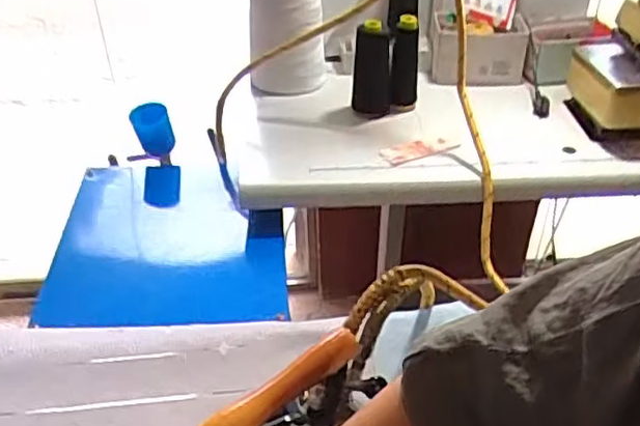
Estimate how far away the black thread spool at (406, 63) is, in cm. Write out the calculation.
Edges: (405, 14), (403, 111)
Real size ≈ 20.9 cm
Size in pixels = √((405 − 403)² + (111 − 14)²) = 97 px
Focal length ≈ 670 px
Distance from the camera = focal length × real size ÷ size in pixels = 670 × 20.9 ÷ 97 = 144.4 cm
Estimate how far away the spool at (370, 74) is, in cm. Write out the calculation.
Edges: (374, 18), (370, 118)
Real size ≈ 20.8 cm
Size in pixels = √((374 − 370)² + (118 − 18)²) = 100 px
Distance from the camera = focal length × real size ÷ size in pixels = 670 × 20.8 ÷ 100 = 139.4 cm
